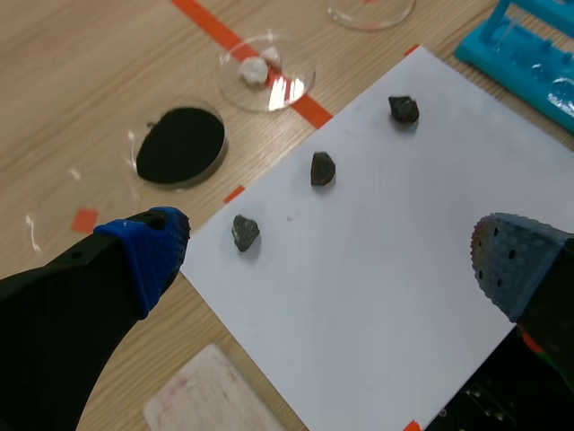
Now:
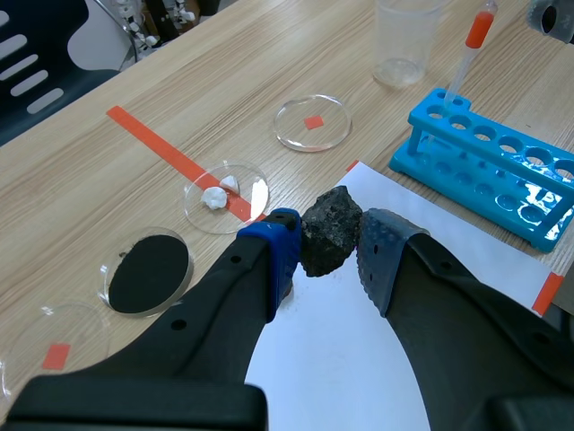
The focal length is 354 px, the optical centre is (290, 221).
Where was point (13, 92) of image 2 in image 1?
out of view
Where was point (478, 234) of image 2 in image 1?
[544, 140]
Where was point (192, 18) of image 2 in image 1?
out of view
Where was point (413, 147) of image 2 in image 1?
[487, 33]
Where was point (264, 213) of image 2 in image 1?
[307, 94]
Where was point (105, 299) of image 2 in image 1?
[133, 167]
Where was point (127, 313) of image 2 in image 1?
[157, 183]
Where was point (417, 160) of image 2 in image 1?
[489, 49]
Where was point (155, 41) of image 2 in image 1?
out of view
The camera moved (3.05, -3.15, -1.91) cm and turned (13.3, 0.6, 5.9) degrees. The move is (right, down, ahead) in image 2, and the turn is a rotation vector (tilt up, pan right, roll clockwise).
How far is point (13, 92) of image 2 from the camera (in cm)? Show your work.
Match in image 1: out of view, so can't triangulate
Depth by eye: about 87.0 cm
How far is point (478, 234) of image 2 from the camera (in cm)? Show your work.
Match in image 1: (544, 140)
Lens distortion: small
Without the rotation = (544, 140) rotated by (-13.3, -0.6, -5.9) degrees = (525, 199)
Disparity in x = 525 - 478 = 47 px
Pixels from centre = 525 - 290 = 235 px
Depth = (focal length * move right - pixels from centre * move ahead) / disparity = (354 * 3.05 - 235 * (-1.91)) / 47 = (1079.7 - (-448.85)) / 47 = 1528.55 / 47 = 32.5 cm
